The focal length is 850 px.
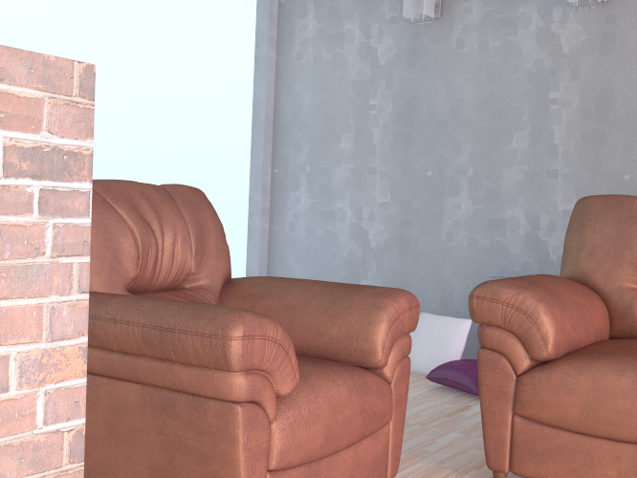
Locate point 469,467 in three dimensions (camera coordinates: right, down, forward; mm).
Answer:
(512, 779, 2882)

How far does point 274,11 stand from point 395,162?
4.16 ft

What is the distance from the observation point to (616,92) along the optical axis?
4.18m

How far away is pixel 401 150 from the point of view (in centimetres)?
481

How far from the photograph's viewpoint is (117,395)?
2086 mm

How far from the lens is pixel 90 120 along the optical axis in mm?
1206

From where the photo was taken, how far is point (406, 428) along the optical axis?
3356 millimetres

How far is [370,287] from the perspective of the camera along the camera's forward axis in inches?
103

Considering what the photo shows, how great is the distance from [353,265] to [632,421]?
2672 mm

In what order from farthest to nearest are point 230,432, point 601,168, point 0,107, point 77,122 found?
1. point 601,168
2. point 230,432
3. point 77,122
4. point 0,107

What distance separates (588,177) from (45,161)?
3555 mm

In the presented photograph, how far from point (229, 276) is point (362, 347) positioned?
648 millimetres

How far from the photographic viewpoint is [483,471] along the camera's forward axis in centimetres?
285

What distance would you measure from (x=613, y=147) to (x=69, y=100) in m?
3.51

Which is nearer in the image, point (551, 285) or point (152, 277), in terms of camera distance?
point (152, 277)

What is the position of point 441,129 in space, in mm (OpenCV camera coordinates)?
(673, -600, 4680)

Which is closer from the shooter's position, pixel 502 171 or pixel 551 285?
pixel 551 285

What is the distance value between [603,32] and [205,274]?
8.40 feet

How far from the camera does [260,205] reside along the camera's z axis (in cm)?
525

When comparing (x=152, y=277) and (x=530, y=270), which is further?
(x=530, y=270)

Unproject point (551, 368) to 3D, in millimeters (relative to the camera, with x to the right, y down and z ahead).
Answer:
(710, 396, 2597)

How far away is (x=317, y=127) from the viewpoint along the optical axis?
512 centimetres

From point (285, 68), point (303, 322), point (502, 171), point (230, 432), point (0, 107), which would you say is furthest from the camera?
point (285, 68)
